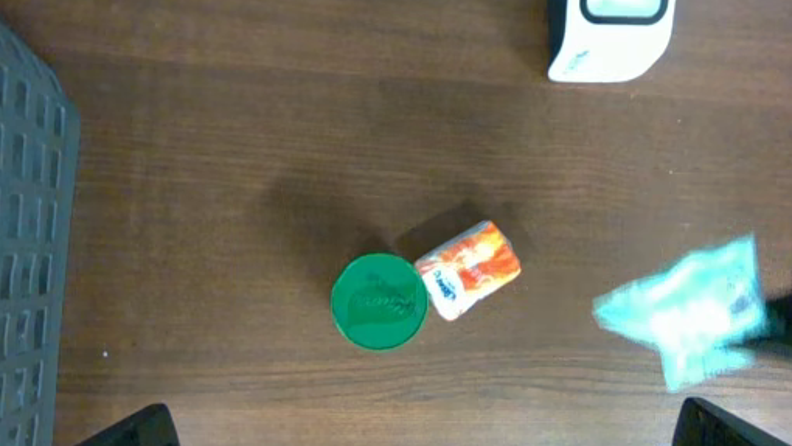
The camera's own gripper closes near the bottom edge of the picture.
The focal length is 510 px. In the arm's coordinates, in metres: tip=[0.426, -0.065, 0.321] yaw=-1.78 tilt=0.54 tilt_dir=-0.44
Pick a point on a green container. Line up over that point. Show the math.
Green container: at (378, 291)
Spot straight below the gripper: (377, 324)
Gap right in the image ≈ 0.000 m
Gap up in the image ≈ 0.023 m
Image right, in the arm's axes = (cos(yaw), sin(yaw)) = (cos(-1.78), sin(-1.78)) = (-0.208, -0.978)
Image up, in the arm's axes = (-sin(yaw), cos(yaw)) = (0.978, -0.208)
Move = gap right × image right + gap up × image up = 0.000 × (-0.208, -0.978) + 0.023 × (0.978, -0.208) = (0.022, -0.005) m
Goal = tip + move = (0.426, -0.065) + (0.022, -0.005) = (0.448, -0.070) m
Distance to move = √(0.022² + (-0.005)²) = 0.023 m
Lined up to begin with (within 0.02 m)? 0.023 ≥ 0.02, so no
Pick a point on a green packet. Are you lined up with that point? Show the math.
Green packet: at (688, 311)
Spot straight below the gripper: (377, 324)
Gap right in the image ≈ 0.161 m
Gap up in the image ≈ 0.015 m
Image right, in the arm's axes = (cos(yaw), sin(yaw)) = (cos(-1.78), sin(-1.78)) = (-0.208, -0.978)
Image up, in the arm's axes = (-sin(yaw), cos(yaw)) = (0.978, -0.208)
Move = gap right × image right + gap up × image up = 0.161 × (-0.208, -0.978) + 0.015 × (0.978, -0.208) = (-0.019, -0.161) m
Goal = tip + move = (0.426, -0.065) + (-0.019, -0.161) = (0.407, -0.226) m
Distance to move = √((-0.019)² + (-0.161)²) = 0.162 m
Lined up (within 0.02 m)? 0.162 ≥ 0.02, so no
